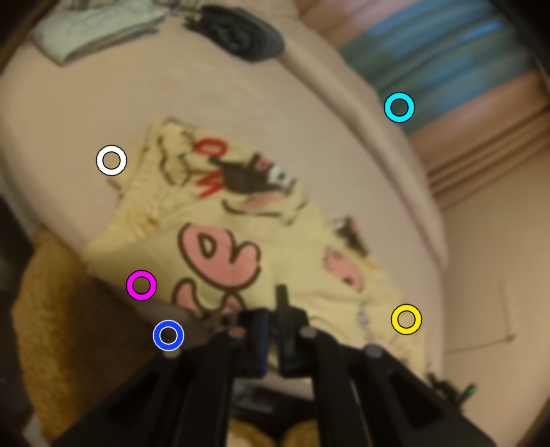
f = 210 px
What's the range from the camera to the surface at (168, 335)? 11.7 cm
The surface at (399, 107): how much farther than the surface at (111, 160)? 88.2 cm
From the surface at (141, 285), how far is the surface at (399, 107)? 153.3 cm
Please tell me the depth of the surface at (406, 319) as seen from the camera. 34.3 cm
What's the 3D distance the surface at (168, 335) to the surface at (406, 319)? 42.1 cm
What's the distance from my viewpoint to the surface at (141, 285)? 9.6 cm
